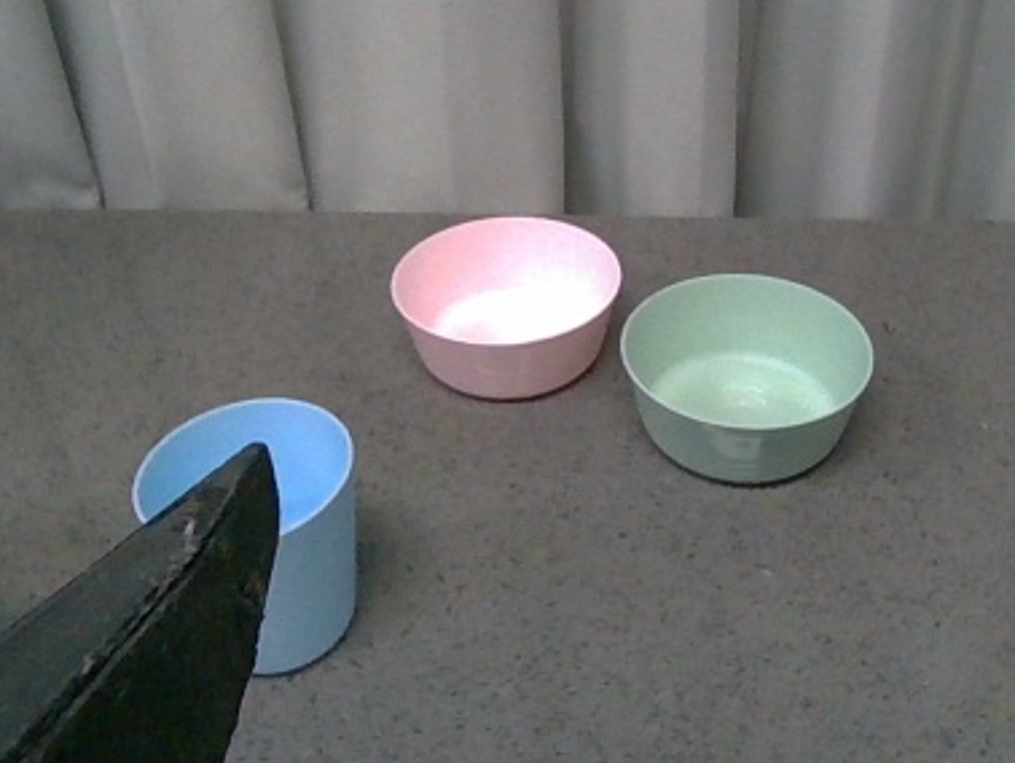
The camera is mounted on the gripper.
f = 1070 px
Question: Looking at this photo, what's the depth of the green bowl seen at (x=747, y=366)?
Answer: In this image, the depth of the green bowl seen at (x=747, y=366) is roughly 56.5 cm.

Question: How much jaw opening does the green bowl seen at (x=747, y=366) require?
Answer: To fit around the green bowl seen at (x=747, y=366), the fingers should spread 11.5 cm.

